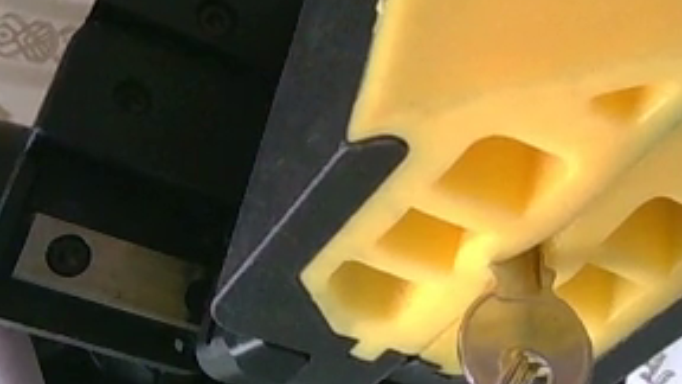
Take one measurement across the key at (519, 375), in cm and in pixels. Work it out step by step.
Real size ≈ 1.3 cm
Edges: (466, 375), (587, 377)
Size in pixels = sqrt((587 - 466)^2 + (377 - 375)^2) = 121 px
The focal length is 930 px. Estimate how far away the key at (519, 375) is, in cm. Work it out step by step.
Distance = focal length * real size / size in pixels = 930 * 1.3 / 121 = 10.0 cm
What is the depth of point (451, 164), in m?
0.09
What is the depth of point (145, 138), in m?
0.13
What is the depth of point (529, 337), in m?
0.10
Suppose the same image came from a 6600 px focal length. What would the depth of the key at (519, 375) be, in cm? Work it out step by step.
Distance = focal length * real size / size in pixels = 6600 * 1.3 / 121 = 70.9 cm
